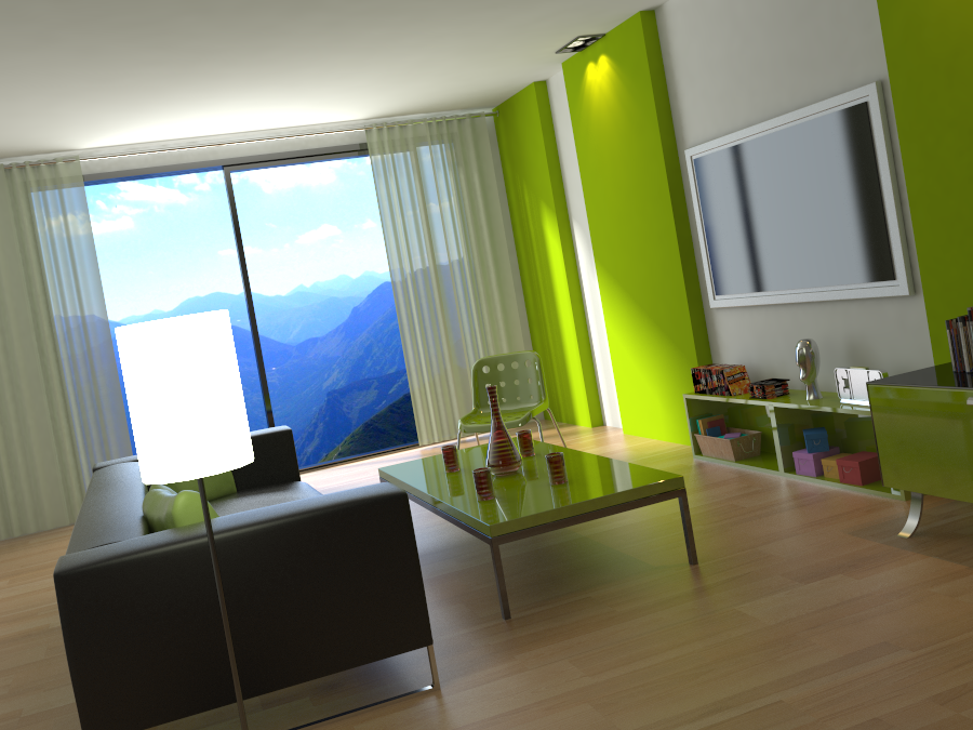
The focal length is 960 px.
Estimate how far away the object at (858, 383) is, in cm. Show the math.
Edge pixels: (835, 375), (887, 375)
True span ≈ 23.7 cm
Apparent span = 887 - 835 = 52 px
Depth = focal length × true span / apparent span = 960 × 23.7 / 52 = 437.5 cm
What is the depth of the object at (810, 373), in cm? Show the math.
Edge pixels: (806, 338), (811, 400)
True span ≈ 30.0 cm
Apparent span = √((811 - 806)² + (400 - 338)²) = 62 px
Depth = focal length × true span / apparent span = 960 × 30.0 / 62 = 464.5 cm
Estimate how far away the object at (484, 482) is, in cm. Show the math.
Edge pixels: (480, 466), (486, 500)
True span ≈ 13.9 cm
Apparent span = √((486 - 480)² + (500 - 466)²) = 35 px
Depth = focal length × true span / apparent span = 960 × 13.9 / 35 = 381.3 cm
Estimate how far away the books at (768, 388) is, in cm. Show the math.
Edge pixels: (749, 392), (788, 384)
True span ≈ 20.8 cm
Apparent span = √((788 - 749)² + (392 - 384)²) = 40 px
Depth = focal length × true span / apparent span = 960 × 20.8 / 40 = 499.2 cm
